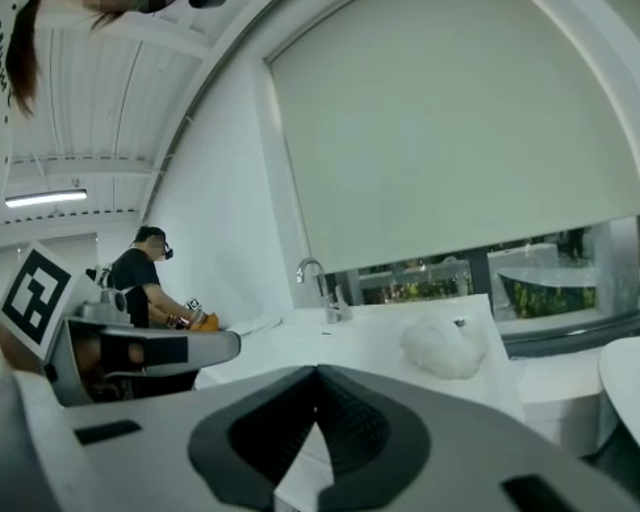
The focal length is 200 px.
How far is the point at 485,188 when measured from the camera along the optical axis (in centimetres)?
55.9

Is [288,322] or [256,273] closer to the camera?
[288,322]

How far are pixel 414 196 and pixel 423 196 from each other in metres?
0.036

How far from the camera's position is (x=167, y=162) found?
6.713 feet

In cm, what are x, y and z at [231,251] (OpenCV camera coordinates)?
(-55.6, -3.1, 119.6)

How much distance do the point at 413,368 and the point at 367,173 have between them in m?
0.749

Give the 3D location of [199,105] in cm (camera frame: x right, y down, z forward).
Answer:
(-111.6, -140.7, 143.0)

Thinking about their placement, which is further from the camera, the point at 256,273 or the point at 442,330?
the point at 256,273

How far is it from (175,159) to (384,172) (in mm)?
2316

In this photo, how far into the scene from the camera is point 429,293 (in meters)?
1.238

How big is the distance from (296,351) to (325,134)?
3.189 feet

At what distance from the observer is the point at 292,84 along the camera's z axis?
990 mm

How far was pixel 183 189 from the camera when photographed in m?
1.691

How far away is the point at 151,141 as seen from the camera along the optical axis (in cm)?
175.2

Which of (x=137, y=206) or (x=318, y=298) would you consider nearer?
(x=318, y=298)

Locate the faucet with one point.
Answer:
(321, 285)

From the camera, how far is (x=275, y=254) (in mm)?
953

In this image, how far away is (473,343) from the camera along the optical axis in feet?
0.913
